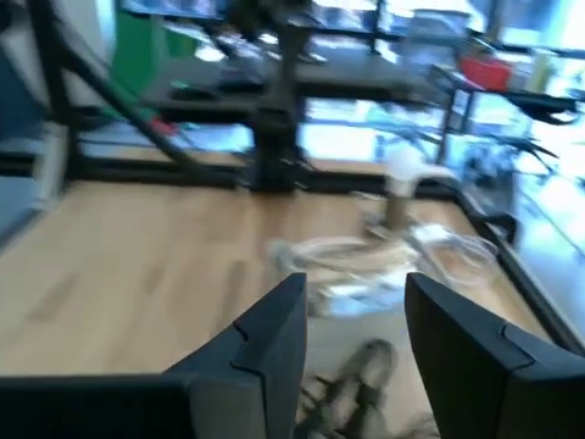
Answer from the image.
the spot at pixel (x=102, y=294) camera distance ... 20.0 inches
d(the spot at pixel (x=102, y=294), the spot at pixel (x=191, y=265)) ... 4.5 inches
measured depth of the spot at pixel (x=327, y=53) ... 53.7 inches
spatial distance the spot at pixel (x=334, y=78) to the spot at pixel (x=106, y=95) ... 23.1 inches
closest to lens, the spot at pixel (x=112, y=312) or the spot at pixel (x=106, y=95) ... The spot at pixel (x=112, y=312)
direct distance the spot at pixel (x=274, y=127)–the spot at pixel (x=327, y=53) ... 31.8 inches
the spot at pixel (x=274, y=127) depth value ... 27.2 inches
